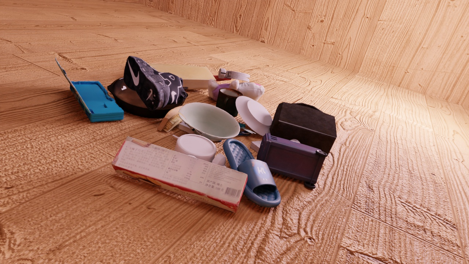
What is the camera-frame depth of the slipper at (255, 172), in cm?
77.5
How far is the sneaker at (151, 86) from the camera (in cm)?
103.3
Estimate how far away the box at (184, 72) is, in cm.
136.5
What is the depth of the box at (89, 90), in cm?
95.9
